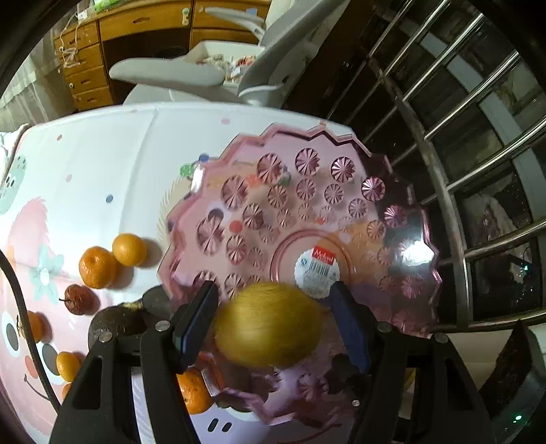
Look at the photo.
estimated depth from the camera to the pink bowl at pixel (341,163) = 0.216 m
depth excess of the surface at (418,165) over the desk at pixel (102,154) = 0.130 m
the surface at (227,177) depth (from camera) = 0.168 m
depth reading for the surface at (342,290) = 0.102 m
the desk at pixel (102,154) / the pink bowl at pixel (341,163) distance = 0.300 m
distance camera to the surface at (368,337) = 0.068 m
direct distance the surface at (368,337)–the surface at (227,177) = 0.151 m
